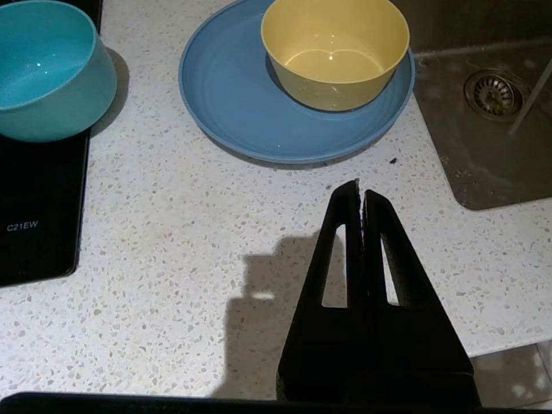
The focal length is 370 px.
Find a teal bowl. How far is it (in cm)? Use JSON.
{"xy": [33, 66], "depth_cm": 32.4}
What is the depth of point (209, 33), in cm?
33.8
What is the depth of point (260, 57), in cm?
34.5
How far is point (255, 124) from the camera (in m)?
0.314
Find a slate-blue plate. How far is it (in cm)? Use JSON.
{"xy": [242, 108], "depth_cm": 32.0}
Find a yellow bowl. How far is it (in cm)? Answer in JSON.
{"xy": [336, 41], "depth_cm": 35.1}
